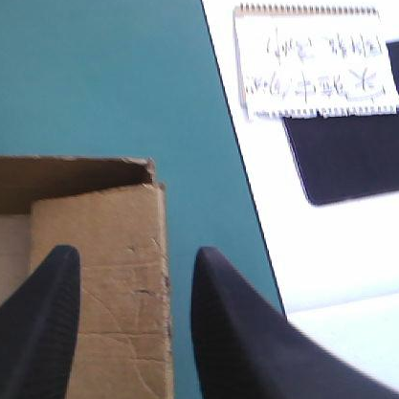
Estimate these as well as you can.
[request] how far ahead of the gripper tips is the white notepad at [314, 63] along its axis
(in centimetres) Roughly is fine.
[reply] About 37 cm.
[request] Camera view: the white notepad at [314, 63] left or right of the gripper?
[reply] Right!
